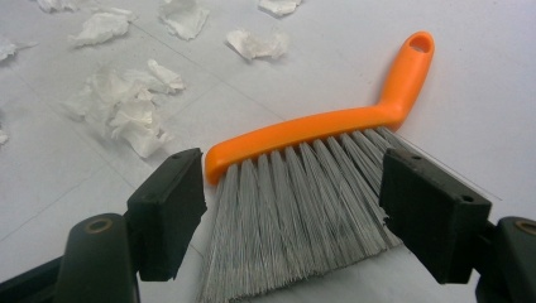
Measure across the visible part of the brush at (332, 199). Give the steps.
Real span ≈ 7.7 cm
Endpoints: (288, 121), (365, 258)
Span in the image = sqrt((365 - 288)^2 + (258 - 121)^2) = 157 px
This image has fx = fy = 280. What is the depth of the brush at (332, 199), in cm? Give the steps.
Distance from the camera = focal length * real span / span in the image = 280 * 7.7 / 157 = 13.7 cm
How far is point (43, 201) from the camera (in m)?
0.141
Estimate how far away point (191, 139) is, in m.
0.166
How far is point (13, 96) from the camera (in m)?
0.180
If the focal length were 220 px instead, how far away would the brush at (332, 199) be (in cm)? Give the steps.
Distance from the camera = focal length * real span / span in the image = 220 * 7.7 / 157 = 10.8 cm
